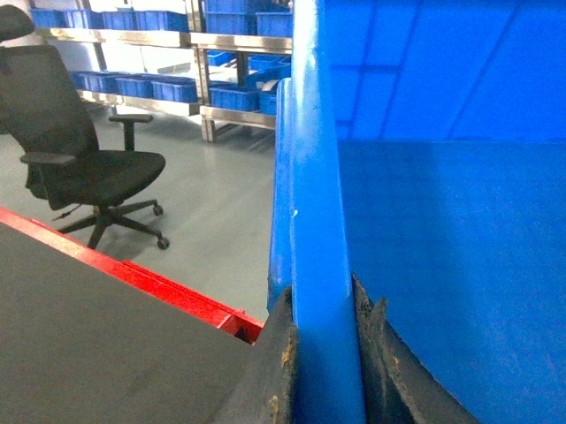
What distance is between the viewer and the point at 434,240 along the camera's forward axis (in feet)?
0.915

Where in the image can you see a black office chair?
(88, 168)

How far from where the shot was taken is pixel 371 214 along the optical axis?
29.0 centimetres

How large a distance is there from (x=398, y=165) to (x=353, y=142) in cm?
4.5

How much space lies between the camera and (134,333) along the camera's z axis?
0.458 meters

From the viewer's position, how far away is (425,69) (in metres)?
0.260

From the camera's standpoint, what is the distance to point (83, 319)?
18.94 inches

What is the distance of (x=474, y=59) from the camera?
0.827 ft

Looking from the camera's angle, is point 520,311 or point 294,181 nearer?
point 294,181

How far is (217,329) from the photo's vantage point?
1.504 feet

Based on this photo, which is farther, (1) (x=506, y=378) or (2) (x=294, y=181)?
(1) (x=506, y=378)

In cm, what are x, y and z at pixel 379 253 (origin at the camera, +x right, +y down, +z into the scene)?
(6.6, 2.6, 27.2)

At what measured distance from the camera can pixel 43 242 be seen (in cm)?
63.6

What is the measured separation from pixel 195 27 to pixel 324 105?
2765 mm

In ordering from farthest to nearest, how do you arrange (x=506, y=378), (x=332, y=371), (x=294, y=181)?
(x=506, y=378) > (x=294, y=181) > (x=332, y=371)

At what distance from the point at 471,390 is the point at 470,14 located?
0.236m

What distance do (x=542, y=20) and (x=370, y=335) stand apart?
25.8 centimetres

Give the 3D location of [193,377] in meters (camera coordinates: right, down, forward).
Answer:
(-0.111, 0.178, 0.401)
